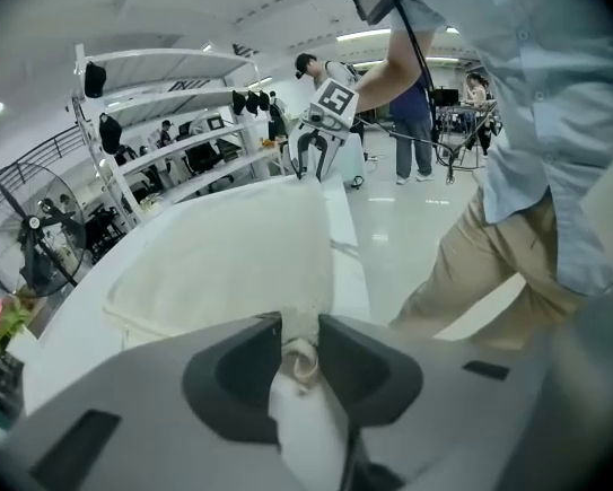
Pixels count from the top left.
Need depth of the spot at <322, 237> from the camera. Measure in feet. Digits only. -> 0.7
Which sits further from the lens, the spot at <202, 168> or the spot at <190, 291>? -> spot at <202, 168>
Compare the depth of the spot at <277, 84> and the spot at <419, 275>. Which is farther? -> spot at <277, 84>
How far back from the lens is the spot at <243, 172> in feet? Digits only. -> 8.8
